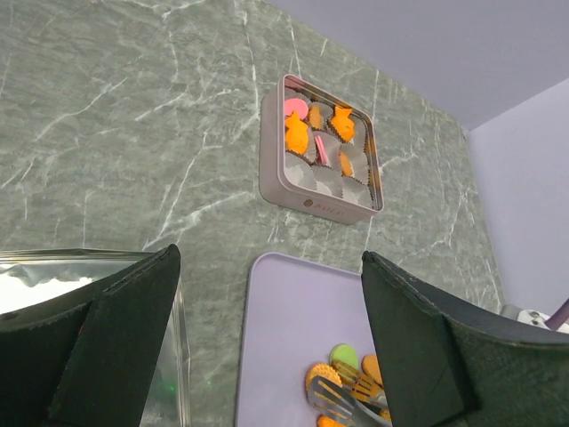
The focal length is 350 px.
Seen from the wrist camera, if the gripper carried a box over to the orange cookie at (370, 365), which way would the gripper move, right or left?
right
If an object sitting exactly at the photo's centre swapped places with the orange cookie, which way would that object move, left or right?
right
